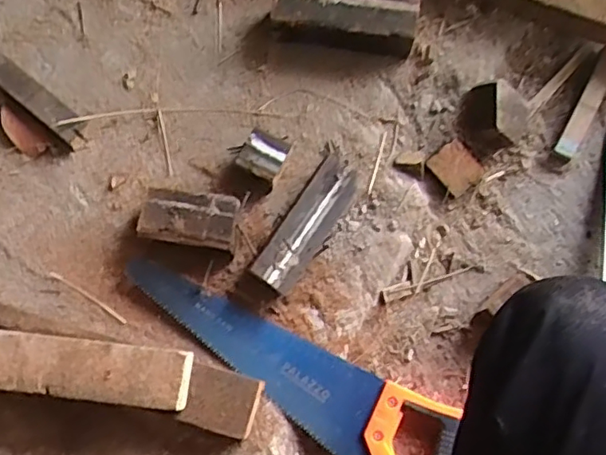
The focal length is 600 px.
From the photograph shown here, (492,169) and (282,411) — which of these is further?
(492,169)

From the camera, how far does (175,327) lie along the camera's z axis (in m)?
0.66

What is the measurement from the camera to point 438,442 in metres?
0.65

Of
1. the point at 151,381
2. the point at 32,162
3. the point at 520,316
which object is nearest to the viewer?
the point at 520,316

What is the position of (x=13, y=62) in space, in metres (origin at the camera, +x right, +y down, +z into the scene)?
(-0.356, -0.202, 0.741)

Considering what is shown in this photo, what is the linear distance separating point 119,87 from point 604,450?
0.63 meters

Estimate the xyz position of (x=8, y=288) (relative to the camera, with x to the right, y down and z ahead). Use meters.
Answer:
(-0.329, 0.068, 0.674)

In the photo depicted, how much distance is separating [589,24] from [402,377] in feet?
1.60

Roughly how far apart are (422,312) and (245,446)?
247mm

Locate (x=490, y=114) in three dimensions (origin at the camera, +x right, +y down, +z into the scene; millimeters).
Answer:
(224, -135, 722)

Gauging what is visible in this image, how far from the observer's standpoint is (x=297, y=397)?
25.45 inches

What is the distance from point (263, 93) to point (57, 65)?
10.20 inches

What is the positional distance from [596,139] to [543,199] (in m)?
0.11

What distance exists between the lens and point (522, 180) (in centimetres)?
74.8

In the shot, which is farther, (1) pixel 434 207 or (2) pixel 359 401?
(1) pixel 434 207

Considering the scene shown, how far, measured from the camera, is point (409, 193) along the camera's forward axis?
712mm

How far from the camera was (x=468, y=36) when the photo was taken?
759 mm

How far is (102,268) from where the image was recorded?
2.231 ft

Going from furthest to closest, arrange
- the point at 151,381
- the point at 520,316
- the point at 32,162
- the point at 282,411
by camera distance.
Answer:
the point at 32,162, the point at 282,411, the point at 151,381, the point at 520,316

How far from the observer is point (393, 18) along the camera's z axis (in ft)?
2.35

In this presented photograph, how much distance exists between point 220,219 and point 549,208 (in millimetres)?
402

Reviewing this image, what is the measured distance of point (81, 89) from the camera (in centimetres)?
74.1
